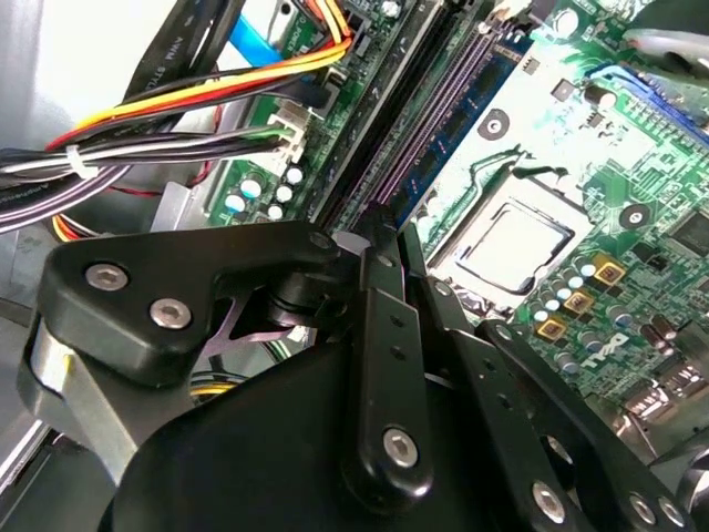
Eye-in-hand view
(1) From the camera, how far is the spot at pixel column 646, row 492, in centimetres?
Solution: Somewhere near 8.2 centimetres.
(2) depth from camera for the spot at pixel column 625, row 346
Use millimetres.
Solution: The depth is 219 millimetres.
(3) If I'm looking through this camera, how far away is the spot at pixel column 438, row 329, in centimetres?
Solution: The spot at pixel column 438, row 329 sits about 10.7 centimetres away.
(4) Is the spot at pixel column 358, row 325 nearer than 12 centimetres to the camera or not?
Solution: Yes
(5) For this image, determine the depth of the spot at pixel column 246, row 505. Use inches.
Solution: 2.1 inches, roughly.
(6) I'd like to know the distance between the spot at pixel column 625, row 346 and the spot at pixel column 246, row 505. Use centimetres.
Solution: The distance is about 22.4 centimetres.
